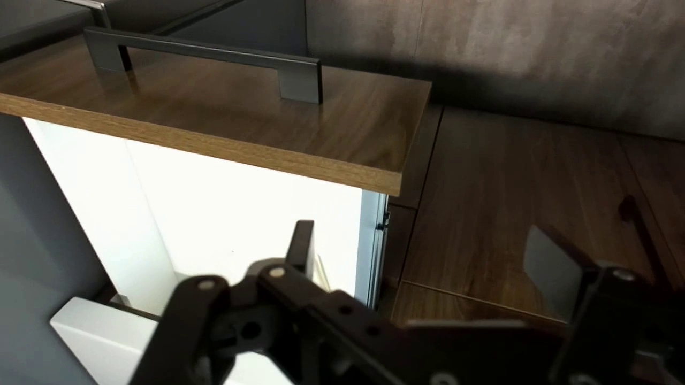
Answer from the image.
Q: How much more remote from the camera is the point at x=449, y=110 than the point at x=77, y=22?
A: 47.4 centimeters behind.
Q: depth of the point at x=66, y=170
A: 39.5 centimeters, roughly.
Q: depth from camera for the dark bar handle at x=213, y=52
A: It's about 30.4 centimeters away.
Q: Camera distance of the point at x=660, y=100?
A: I'd say 89.4 centimeters.
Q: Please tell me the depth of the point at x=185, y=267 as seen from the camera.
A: Looks like 55.8 centimeters.
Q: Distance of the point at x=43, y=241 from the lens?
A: The depth is 43.9 centimeters.
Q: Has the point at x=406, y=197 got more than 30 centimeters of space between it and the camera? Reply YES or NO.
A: YES
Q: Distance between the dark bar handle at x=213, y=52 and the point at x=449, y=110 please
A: About 71.2 centimeters apart.
